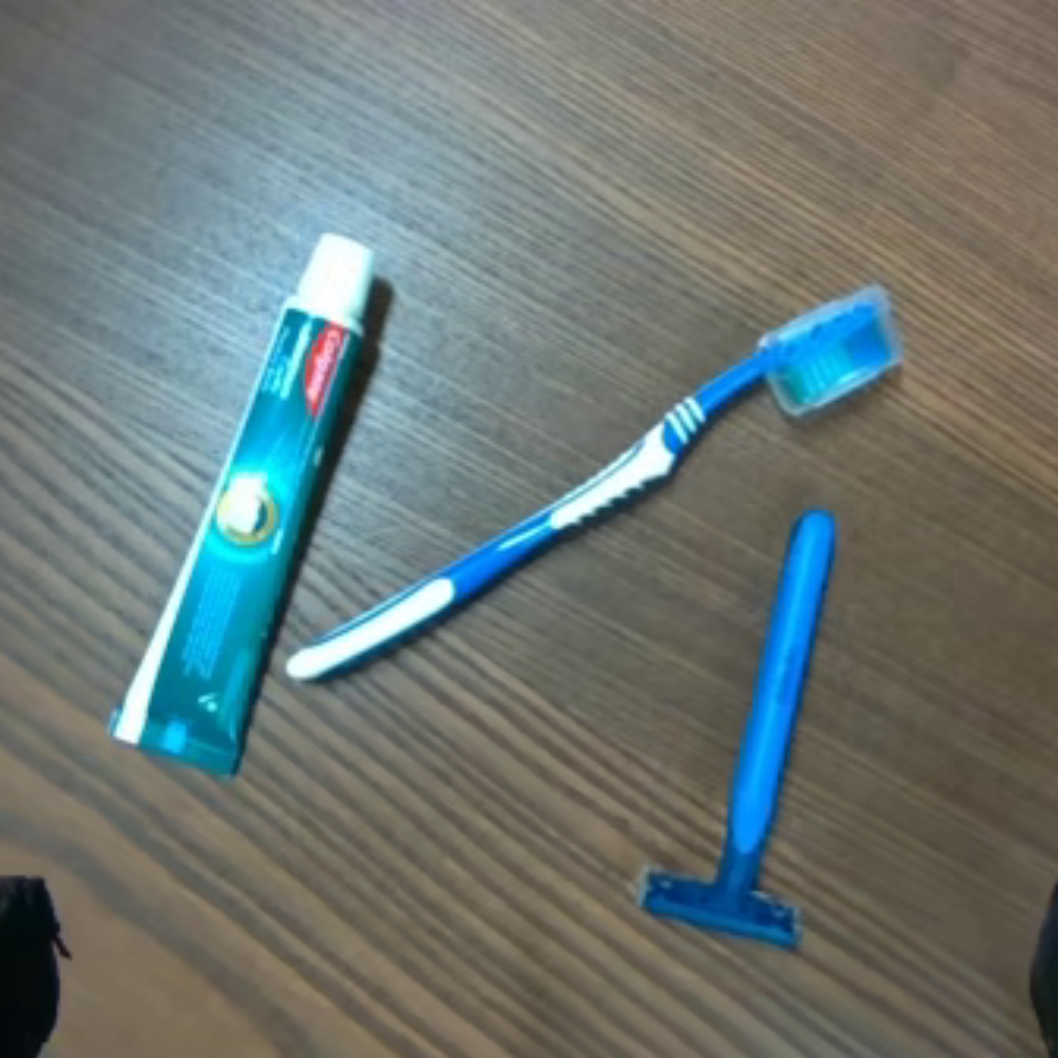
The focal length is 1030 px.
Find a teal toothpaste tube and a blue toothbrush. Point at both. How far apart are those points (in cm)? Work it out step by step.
Teal toothpaste tube: pixel (184, 713), depth ~ 27.0 cm
Blue toothbrush: pixel (836, 347), depth ~ 27.4 cm
Gap in the image plane ~ 19.9 cm
Depth gap = 27.4 - 27.0 = 0.4 cm
Total distance = sqrt(gap in the image plane**2 + depth gap**2) = sqrt(19.9**2 + 0.4**2) = 19.9 cm
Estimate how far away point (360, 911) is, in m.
0.273
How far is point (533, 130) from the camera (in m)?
0.291
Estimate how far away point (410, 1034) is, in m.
0.271
